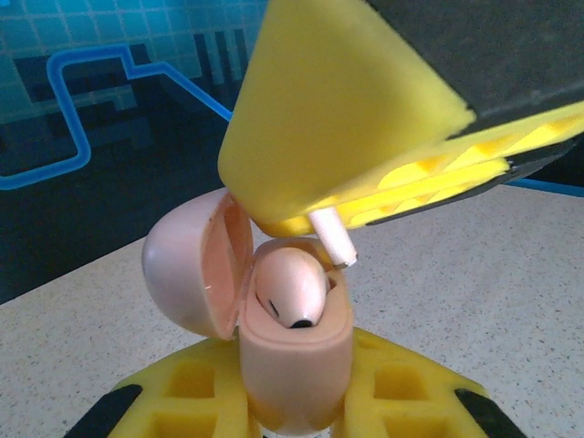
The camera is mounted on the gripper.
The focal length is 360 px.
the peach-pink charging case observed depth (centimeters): 5.5
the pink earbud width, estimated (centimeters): 1.2
